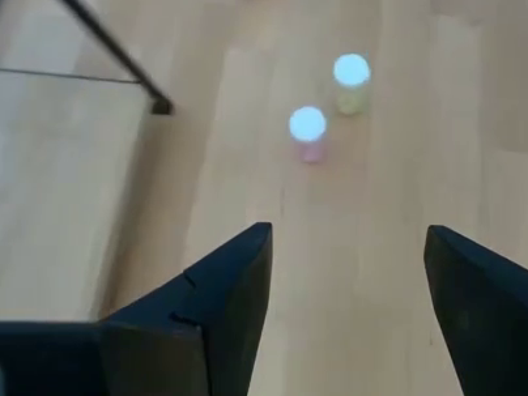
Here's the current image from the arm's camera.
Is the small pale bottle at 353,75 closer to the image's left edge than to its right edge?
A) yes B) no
B
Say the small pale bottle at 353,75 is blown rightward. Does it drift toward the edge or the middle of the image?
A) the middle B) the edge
B
